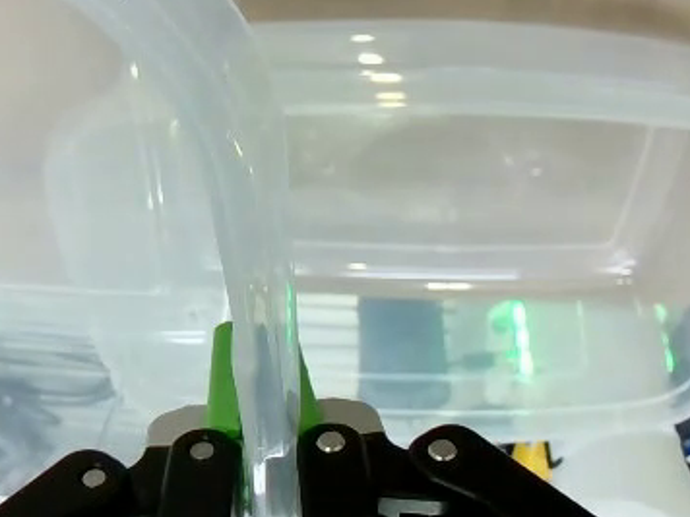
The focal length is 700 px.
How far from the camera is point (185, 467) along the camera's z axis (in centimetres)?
11.1

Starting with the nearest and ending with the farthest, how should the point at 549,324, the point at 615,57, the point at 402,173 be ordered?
the point at 615,57 < the point at 402,173 < the point at 549,324

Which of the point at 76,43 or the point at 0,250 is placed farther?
the point at 0,250

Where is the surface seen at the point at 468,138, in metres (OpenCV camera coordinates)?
(0.064, -0.061, 0.358)

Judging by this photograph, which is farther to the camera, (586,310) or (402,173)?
(586,310)

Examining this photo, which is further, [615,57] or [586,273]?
[586,273]

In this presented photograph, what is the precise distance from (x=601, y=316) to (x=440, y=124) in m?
0.173

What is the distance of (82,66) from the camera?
1.027ft

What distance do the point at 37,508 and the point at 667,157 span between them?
363 mm

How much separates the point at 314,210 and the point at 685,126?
0.693ft

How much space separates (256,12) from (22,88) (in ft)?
0.408

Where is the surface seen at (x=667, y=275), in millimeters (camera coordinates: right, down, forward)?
(204, 14, 416)

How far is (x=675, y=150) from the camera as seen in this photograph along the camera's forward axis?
14.25 inches

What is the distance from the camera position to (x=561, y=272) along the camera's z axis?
428mm

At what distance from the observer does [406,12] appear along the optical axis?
1.008 ft

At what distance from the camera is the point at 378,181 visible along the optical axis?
14.85 inches

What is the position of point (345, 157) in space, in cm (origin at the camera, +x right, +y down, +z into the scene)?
(0.1, -5.2, 36.6)

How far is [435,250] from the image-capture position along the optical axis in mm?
413

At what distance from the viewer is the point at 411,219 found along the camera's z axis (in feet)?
1.303

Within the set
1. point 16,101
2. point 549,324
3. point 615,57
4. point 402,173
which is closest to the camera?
point 615,57

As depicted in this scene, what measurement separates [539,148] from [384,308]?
0.140m

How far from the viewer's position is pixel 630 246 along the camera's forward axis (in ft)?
1.356

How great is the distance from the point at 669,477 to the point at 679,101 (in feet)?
1.142
